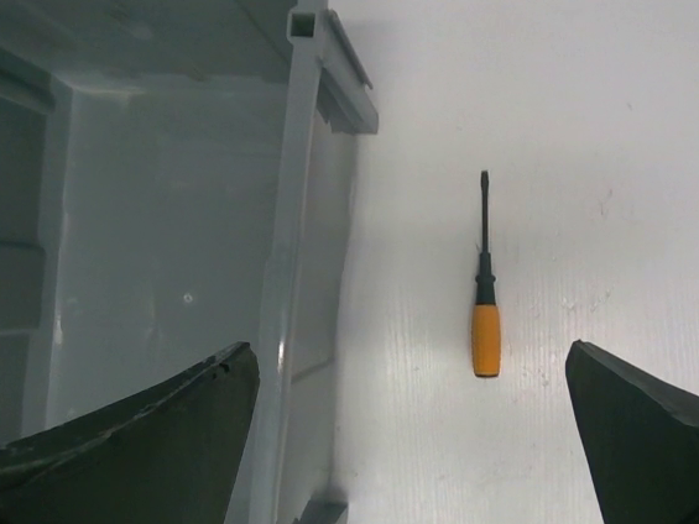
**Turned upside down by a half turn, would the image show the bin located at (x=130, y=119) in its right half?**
yes

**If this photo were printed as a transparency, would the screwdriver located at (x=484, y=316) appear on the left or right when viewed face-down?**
left

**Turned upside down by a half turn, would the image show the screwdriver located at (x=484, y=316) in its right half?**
no

